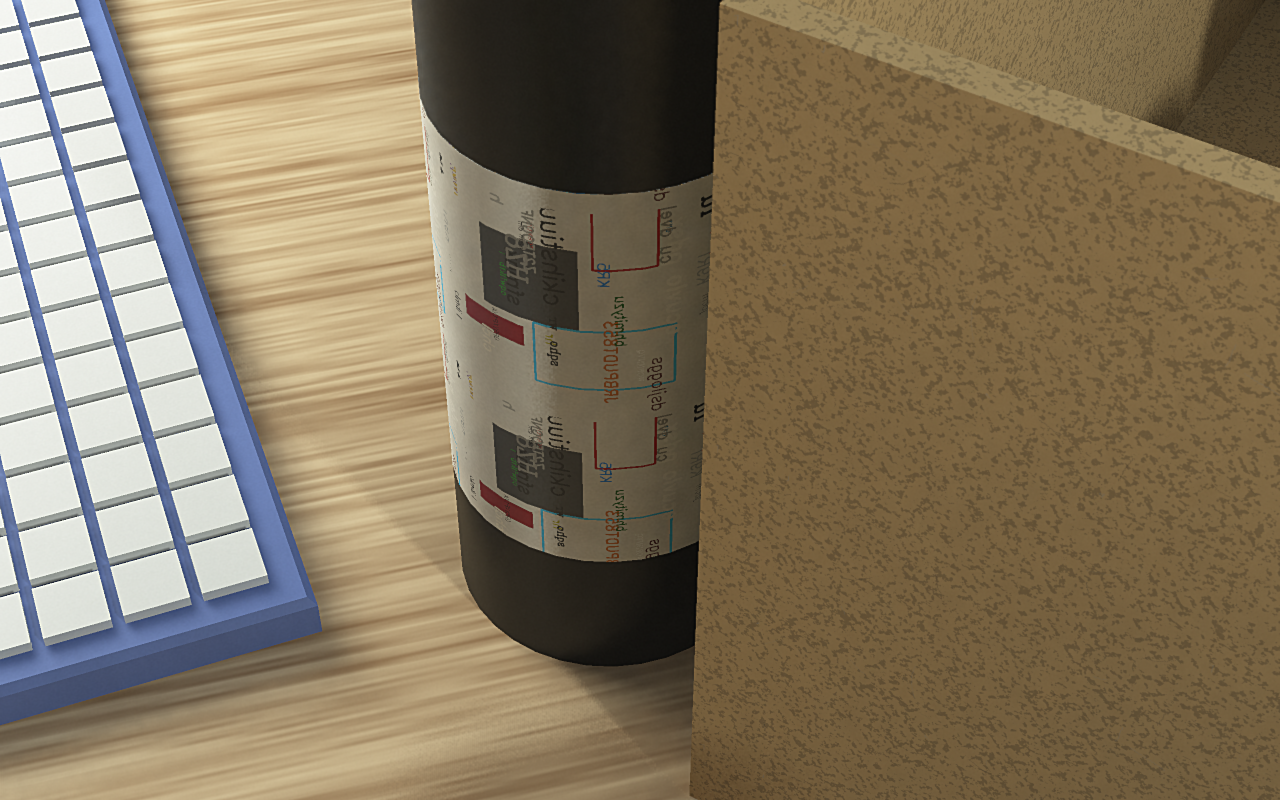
- Depth estimate for the spot at pixel column 602, row 557, please.
[A] 476 mm
[B] 318 mm
- A
- Depth estimate for the spot at pixel column 332, row 42, please.
[A] 353 mm
[B] 183 mm
[C] 680 mm
- C
- Depth estimate for the spot at pixel column 805, row 517, please.
[A] 1665 mm
[B] 807 mm
[C] 190 mm
[D] 391 mm
- D
- Depth estimate for the spot at pixel column 25, row 531, please.
[A] 512 mm
[B] 823 mm
- A
- Depth estimate for the spot at pixel column 819, row 431, please.
[A] 245 mm
[B] 569 mm
[C] 373 mm
[D] 161 mm
- C
